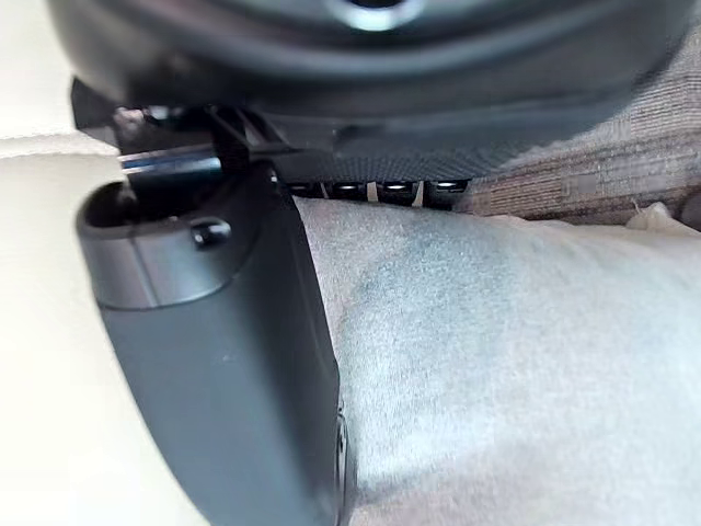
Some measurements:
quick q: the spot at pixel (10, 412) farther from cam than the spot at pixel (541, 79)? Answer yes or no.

Yes

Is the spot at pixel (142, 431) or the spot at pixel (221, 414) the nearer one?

The spot at pixel (221, 414)

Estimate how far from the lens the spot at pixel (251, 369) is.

57 millimeters

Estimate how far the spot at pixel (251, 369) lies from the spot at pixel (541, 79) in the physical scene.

67 millimeters

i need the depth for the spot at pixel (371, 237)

129 millimeters

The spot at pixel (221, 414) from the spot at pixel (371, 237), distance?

85 millimeters

